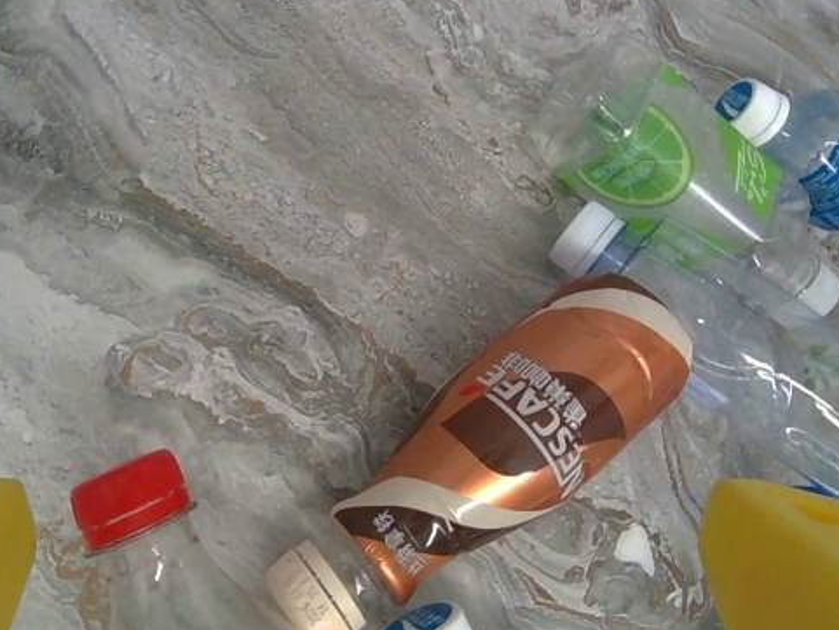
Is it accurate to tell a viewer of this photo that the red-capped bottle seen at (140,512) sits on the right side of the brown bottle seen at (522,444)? no
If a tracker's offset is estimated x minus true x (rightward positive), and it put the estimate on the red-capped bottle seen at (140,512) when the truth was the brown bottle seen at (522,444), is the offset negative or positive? negative
